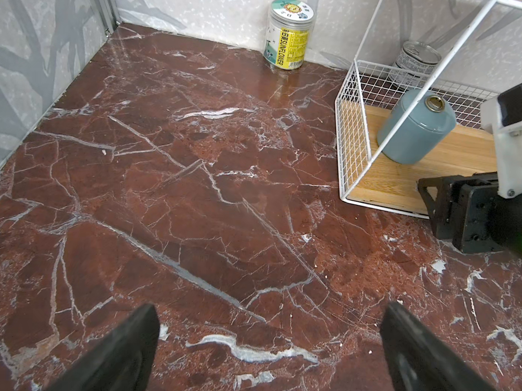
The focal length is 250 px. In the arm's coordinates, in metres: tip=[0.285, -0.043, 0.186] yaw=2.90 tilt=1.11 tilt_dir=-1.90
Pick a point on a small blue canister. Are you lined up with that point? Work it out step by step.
Small blue canister: at (430, 121)
Spot straight below the gripper: (236, 348)
Offset right in the image ~ 0.224 m
Offset up in the image ~ 0.224 m
Image right, in the arm's axes = (cos(yaw), sin(yaw)) = (cos(2.90), sin(2.90)) = (-0.971, 0.239)
Image up, in the arm's axes = (-sin(yaw), cos(yaw)) = (-0.239, -0.971)
Move = offset right * image right + offset up * image up = 0.224 * (-0.971, 0.239) + 0.224 * (-0.239, -0.971) = (-0.271, -0.164) m
New position = tip + move = (0.285, -0.043) + (-0.271, -0.164) = (0.014, -0.207) m
Length of the move = sqrt((-0.271)**2 + (-0.164)**2) = 0.317 m
Lined up (within 0.02 m)? 0.317 >= 0.02, so no
